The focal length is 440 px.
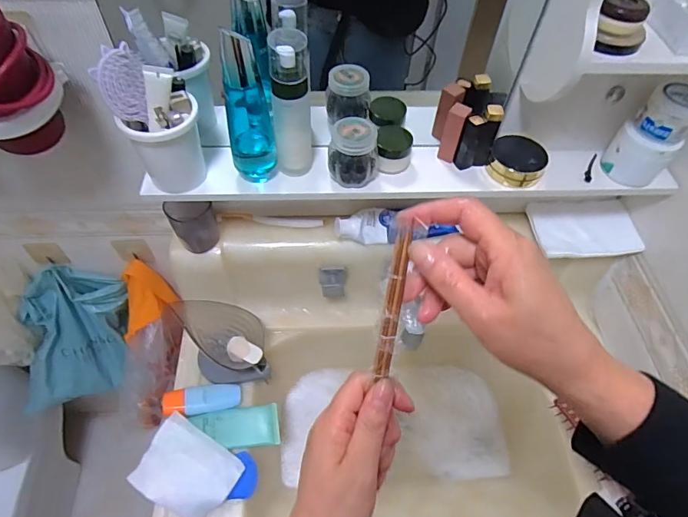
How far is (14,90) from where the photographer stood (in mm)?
421

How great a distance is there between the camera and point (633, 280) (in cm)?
68.8

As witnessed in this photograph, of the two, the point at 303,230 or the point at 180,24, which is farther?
the point at 303,230

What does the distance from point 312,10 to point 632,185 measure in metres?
0.780

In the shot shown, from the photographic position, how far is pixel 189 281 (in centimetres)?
68.7

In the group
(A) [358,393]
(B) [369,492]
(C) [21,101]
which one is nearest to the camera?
(B) [369,492]

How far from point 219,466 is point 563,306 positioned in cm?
53.3

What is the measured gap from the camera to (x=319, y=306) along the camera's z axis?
0.780m

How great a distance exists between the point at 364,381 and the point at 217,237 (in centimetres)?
42.5

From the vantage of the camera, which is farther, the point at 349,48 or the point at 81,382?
the point at 349,48

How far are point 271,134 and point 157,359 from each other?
1.729 feet

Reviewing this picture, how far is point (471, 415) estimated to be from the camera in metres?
0.785

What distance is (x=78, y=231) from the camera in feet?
2.446

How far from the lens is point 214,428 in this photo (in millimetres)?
650

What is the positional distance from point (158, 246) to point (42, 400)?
451 mm

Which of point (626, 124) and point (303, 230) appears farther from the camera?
point (303, 230)

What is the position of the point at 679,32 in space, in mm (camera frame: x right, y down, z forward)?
(320, -215, 421)

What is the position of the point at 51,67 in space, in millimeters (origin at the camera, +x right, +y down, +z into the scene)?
(-303, -198, 463)

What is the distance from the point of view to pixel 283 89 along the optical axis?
0.471 metres

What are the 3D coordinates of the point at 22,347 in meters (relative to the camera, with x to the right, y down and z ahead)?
(-0.619, 0.172, 0.858)

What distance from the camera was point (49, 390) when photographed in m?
0.897

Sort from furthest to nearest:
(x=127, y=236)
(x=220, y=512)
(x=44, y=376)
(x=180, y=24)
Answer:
(x=44, y=376) > (x=127, y=236) > (x=220, y=512) > (x=180, y=24)

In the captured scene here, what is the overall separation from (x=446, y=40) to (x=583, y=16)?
5.041ft
